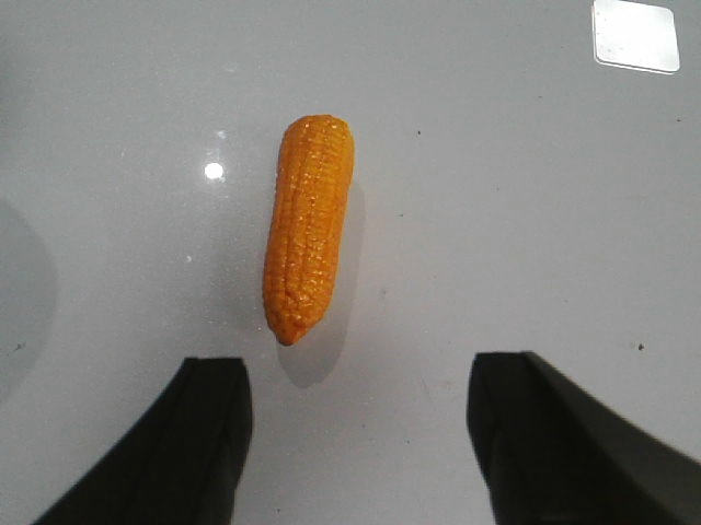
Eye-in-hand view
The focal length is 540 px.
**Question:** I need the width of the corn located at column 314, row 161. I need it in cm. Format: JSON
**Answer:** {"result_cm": 3.8}

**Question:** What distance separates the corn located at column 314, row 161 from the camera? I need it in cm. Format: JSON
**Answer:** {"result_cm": 29.8}

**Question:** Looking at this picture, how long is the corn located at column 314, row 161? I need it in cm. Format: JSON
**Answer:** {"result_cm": 13.1}

